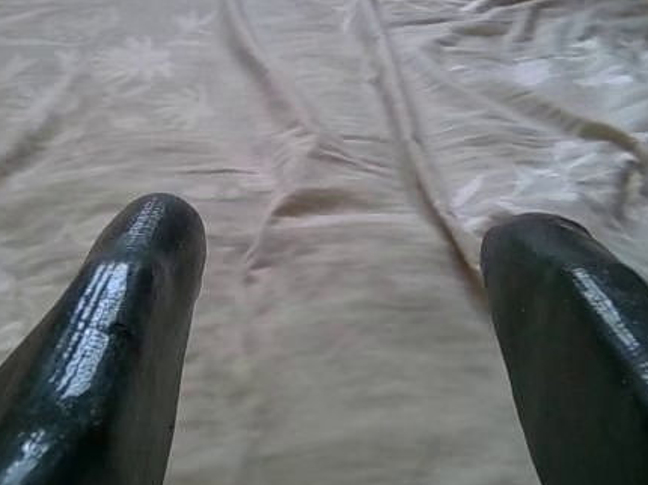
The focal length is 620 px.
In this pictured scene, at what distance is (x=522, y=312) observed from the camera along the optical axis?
9.1 cm

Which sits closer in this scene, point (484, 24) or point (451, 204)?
point (451, 204)

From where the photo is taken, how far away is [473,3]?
69.1 centimetres

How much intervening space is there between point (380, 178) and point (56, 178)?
24.0cm

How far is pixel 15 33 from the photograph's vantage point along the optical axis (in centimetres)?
61.0

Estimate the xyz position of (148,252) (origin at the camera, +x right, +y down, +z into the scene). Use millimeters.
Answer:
(-23, 1, 78)

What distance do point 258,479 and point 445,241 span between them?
187mm

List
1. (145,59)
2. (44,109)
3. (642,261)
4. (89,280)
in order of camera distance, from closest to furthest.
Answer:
(89,280) → (642,261) → (44,109) → (145,59)

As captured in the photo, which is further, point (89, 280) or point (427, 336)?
point (427, 336)

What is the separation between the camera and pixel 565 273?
0.256 ft

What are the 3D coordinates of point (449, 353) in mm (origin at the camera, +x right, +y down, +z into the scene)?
(66, 59, 331)

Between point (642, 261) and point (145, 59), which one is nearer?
point (642, 261)

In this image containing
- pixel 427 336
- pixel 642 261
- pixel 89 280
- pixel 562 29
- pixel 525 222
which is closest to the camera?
pixel 89 280

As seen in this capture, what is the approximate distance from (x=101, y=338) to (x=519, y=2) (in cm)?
74.5

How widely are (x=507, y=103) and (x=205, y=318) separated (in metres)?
0.335

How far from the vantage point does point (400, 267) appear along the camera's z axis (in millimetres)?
376

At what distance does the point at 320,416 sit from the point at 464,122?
0.969 feet

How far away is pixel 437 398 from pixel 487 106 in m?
0.302

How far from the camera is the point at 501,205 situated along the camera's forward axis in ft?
1.352

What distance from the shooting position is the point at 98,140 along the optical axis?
0.476 meters

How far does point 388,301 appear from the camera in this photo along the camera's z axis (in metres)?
0.356

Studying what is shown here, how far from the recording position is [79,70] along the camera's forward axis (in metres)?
0.559

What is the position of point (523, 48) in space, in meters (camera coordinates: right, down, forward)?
(0.204, -0.198, 0.616)
